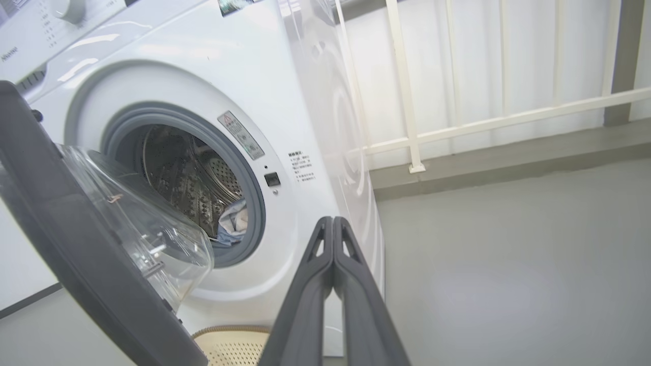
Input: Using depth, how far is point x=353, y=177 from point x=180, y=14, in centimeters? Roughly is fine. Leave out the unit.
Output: 37
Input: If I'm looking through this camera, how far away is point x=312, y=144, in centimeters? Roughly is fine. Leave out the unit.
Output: 33
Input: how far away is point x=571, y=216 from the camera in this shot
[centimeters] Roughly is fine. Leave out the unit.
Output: 70
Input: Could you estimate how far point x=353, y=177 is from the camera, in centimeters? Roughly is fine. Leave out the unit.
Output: 50
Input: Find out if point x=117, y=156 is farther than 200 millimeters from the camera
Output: yes
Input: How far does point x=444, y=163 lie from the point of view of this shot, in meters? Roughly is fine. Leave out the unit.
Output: 1.10
